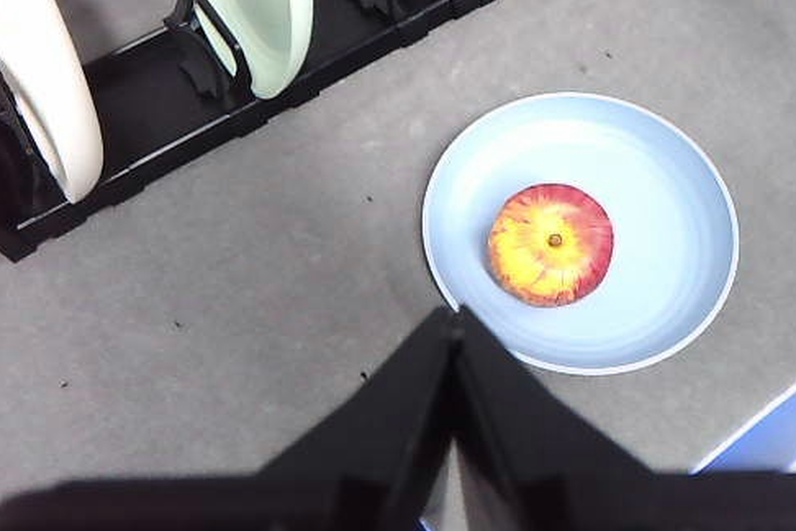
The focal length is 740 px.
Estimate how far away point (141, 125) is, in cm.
54.6
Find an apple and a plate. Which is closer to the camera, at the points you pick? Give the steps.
Apple: pixel (549, 243), depth ≈ 45.2 cm
Plate: pixel (662, 194), depth ≈ 49.9 cm
Comparison: 45.2 < 49.9
Closer to the camera: apple
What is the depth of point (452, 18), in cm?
59.0
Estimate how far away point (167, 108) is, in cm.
55.3
